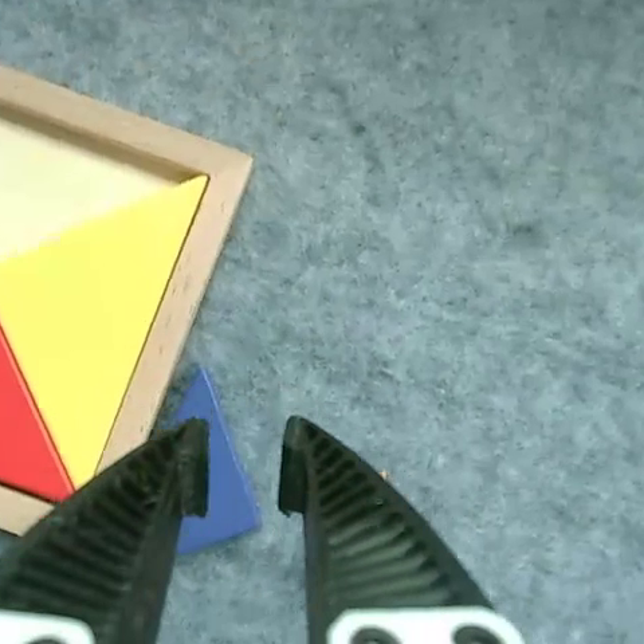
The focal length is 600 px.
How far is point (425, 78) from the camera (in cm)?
18.1
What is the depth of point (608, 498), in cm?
17.3
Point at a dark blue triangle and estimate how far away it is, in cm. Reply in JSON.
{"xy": [222, 463], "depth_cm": 16.6}
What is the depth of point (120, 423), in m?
0.17
